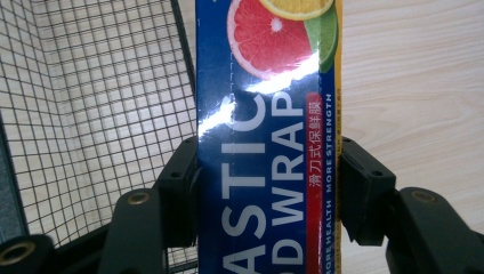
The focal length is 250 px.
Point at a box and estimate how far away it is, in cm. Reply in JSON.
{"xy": [269, 59], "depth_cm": 8.0}
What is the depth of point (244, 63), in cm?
8.0
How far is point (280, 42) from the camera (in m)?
0.08
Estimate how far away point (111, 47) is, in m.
0.26
